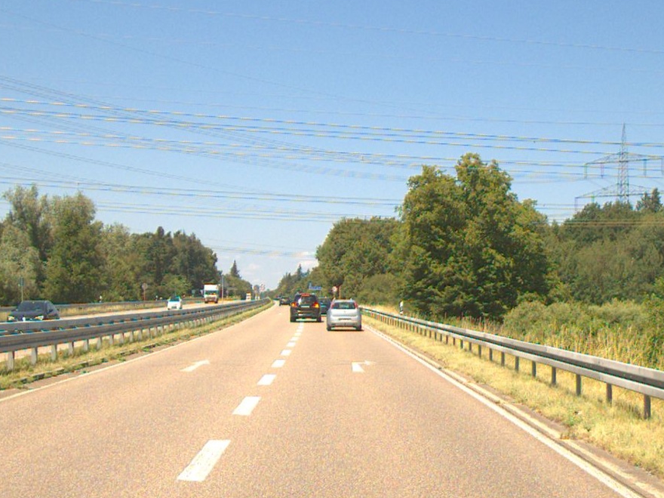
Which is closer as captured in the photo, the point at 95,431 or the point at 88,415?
the point at 95,431

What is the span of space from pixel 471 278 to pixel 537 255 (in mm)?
5036

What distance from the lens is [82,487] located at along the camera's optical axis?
10.0 meters

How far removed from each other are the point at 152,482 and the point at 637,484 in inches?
160

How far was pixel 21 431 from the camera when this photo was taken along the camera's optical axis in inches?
554

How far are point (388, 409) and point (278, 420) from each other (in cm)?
215

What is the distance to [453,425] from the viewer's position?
14.9m

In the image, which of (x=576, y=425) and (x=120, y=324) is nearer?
(x=576, y=425)

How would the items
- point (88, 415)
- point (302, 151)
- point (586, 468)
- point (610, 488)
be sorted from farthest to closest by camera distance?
point (302, 151), point (88, 415), point (586, 468), point (610, 488)

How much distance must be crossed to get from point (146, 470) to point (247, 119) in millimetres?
43512

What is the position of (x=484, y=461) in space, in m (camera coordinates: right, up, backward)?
(1.48, -1.96, -11.68)

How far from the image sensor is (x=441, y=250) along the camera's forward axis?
258 feet

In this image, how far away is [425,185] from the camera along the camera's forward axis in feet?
258

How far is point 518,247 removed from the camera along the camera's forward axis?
79061 millimetres

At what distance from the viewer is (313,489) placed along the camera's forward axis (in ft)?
32.5

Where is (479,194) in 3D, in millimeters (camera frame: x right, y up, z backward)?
(9458, 3322, -78138)

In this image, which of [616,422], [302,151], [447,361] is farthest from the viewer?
[302,151]

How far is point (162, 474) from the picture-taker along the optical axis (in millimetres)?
10695

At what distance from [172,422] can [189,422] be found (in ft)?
0.74

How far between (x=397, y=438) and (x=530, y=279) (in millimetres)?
66388

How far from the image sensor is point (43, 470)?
428 inches

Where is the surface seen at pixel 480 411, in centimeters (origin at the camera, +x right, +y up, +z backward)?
(205, -214, -1671)

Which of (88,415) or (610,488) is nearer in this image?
(610,488)
